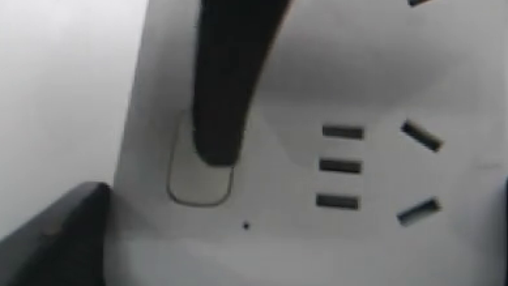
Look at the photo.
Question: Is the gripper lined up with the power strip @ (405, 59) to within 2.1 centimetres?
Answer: No.

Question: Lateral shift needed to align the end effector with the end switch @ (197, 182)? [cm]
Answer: Left: 1.8 centimetres.

